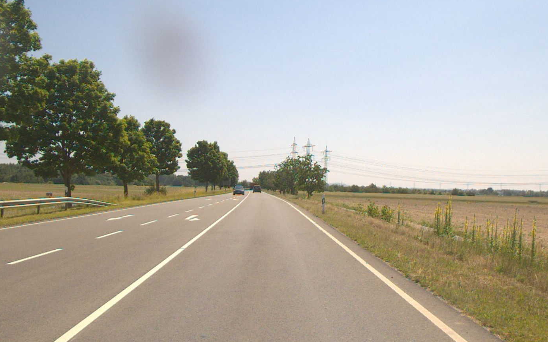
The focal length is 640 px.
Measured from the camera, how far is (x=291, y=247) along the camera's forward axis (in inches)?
617

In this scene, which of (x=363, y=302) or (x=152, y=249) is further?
(x=152, y=249)

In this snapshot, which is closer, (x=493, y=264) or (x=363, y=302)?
(x=363, y=302)

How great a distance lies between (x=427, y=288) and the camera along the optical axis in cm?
948

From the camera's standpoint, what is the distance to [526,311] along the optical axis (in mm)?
7715

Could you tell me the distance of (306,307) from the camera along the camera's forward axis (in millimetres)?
7986

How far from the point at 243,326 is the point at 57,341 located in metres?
1.87

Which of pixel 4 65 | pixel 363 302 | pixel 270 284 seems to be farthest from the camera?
pixel 4 65

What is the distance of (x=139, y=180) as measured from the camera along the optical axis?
2275 inches

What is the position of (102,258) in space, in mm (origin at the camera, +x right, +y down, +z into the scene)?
(-3501, 1704, 13031)

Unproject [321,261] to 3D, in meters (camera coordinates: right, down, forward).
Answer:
(0.97, 1.74, 12.84)

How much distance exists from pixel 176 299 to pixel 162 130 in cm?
6454

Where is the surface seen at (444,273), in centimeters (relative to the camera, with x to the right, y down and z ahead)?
(287, 165, 1062)

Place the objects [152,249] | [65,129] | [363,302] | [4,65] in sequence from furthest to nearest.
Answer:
[65,129] → [4,65] → [152,249] → [363,302]

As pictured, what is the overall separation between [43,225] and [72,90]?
20875mm

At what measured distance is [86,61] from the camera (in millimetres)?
42869

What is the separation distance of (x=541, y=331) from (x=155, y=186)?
6715 cm

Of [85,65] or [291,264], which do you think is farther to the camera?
[85,65]

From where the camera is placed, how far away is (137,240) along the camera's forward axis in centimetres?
1750

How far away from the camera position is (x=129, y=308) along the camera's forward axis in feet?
25.9

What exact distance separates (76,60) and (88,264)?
105ft

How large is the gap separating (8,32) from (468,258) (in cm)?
1950

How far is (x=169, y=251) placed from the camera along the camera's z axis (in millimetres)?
14601
